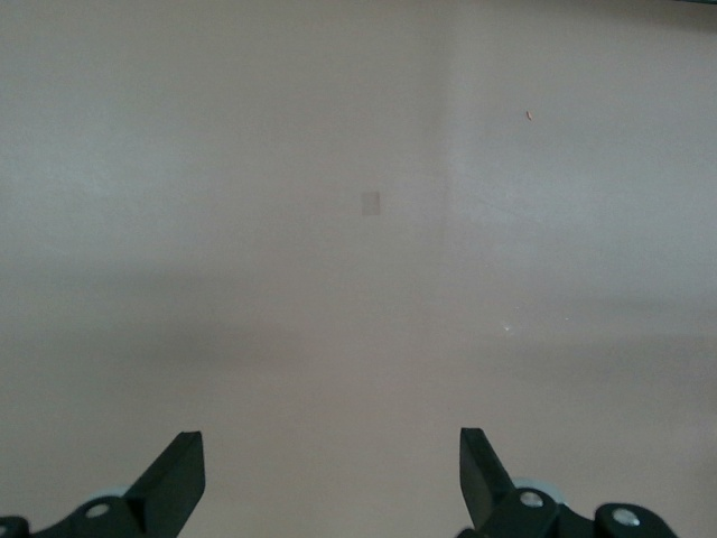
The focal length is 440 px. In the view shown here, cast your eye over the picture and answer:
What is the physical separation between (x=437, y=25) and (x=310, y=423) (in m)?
0.536

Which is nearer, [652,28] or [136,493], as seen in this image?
[136,493]

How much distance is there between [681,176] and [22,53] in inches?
32.76

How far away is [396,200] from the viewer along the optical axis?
552 millimetres

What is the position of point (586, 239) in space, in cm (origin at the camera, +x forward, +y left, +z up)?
(57.1, -29.7, 4.6)

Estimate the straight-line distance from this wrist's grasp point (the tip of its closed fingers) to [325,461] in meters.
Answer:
0.484

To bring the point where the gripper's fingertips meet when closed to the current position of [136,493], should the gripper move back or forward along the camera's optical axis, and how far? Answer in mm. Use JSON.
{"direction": "back", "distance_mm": 49}

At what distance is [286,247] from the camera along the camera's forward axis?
0.557 metres

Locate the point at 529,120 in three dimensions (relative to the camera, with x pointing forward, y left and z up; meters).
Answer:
(0.544, -0.211, 0.193)

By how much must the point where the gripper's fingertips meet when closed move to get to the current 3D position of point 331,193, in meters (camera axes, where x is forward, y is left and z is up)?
(0.384, 0.029, 0.164)

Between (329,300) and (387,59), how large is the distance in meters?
0.308

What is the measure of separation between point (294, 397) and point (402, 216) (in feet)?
0.925

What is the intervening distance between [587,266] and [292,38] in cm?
47.5

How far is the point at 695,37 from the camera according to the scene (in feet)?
1.767

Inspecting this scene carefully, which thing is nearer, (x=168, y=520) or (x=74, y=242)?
(x=168, y=520)

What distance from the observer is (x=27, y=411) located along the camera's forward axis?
1.861 ft

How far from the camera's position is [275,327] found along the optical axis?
0.573 metres

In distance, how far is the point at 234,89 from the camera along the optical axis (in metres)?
0.527

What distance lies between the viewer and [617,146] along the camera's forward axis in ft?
1.819

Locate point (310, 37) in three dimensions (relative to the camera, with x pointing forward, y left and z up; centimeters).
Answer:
(52.1, 6.2, 28.5)

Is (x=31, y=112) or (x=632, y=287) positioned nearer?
(x=31, y=112)

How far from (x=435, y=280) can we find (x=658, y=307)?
313mm

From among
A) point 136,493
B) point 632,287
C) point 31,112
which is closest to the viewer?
point 136,493

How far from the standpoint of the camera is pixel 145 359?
571mm

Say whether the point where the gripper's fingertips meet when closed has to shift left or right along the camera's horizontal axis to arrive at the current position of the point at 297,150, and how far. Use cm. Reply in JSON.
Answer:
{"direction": "left", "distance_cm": 7.0}

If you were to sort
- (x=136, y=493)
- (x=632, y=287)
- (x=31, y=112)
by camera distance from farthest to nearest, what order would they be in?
(x=632, y=287) → (x=31, y=112) → (x=136, y=493)

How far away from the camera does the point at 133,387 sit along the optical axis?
0.576 m
